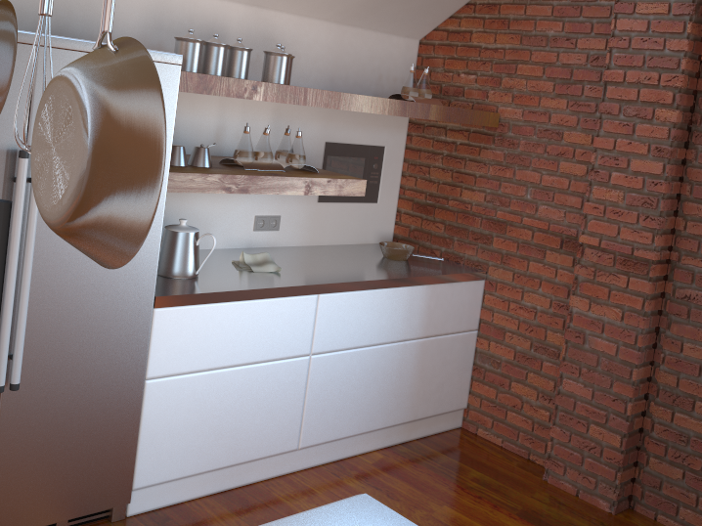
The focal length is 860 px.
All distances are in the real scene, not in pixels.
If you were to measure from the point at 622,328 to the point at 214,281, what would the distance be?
5.97 ft

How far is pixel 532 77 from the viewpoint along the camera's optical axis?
4.35 meters

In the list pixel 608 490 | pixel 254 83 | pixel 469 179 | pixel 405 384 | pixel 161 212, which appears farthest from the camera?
pixel 469 179

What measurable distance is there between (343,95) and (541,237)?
52.0 inches

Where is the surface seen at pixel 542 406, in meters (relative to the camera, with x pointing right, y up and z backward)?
(0.96, -0.71, -4.42)

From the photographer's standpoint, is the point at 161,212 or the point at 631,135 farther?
the point at 631,135

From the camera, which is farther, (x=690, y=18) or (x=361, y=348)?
(x=361, y=348)

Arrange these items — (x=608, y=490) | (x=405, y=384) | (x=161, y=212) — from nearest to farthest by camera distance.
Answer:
1. (x=161, y=212)
2. (x=608, y=490)
3. (x=405, y=384)

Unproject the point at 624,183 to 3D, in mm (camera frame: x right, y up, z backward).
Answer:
(1235, 359, -3846)

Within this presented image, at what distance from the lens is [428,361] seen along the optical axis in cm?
445

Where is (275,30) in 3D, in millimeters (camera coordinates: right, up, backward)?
(-379, 1154, -4195)

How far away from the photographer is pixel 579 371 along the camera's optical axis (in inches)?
161

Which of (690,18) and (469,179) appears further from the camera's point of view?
(469,179)

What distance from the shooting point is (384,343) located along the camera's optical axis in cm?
419

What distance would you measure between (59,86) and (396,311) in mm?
3341

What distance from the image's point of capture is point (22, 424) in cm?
303

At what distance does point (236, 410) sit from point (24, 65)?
165 centimetres

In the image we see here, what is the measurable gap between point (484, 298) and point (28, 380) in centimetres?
245

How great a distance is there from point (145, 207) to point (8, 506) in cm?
254

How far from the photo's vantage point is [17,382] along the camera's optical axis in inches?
115

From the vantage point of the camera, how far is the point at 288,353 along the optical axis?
379 centimetres

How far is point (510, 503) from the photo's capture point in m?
3.98

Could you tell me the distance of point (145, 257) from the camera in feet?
10.5
